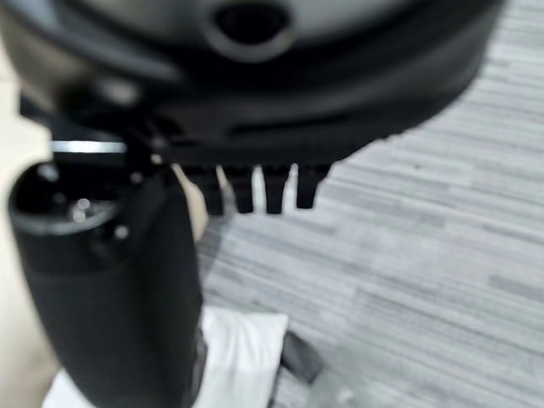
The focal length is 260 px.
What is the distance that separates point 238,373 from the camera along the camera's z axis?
42.9 centimetres

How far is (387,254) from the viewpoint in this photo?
0.585 m

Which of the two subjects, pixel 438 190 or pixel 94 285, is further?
pixel 438 190

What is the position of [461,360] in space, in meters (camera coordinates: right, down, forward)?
(0.361, 0.282, 0.484)

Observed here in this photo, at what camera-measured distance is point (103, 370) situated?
0.290 ft

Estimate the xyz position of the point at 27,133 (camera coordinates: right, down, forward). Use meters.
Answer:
(-0.367, -0.119, 0.384)

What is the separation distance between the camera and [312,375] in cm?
50.9

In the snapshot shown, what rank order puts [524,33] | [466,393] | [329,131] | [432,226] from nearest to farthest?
[329,131] → [466,393] → [432,226] → [524,33]

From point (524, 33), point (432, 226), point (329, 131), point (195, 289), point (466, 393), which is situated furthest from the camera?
point (524, 33)

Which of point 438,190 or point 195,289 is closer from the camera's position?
point 195,289

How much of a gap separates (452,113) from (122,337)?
858mm

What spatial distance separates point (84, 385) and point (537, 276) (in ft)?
2.415

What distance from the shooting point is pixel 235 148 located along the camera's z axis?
0.228 feet

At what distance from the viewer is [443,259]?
1.826ft

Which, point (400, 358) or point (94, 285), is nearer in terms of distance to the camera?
point (94, 285)

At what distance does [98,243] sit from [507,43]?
110.4 cm

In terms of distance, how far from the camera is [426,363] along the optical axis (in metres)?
0.494

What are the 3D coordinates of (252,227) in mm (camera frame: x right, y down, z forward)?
(-49, 40, 678)

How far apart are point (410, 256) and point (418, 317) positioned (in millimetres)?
127

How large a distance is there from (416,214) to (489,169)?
0.206 metres

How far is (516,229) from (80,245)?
75.3 cm

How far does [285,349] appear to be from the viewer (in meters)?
0.523

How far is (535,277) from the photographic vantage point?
50.8cm
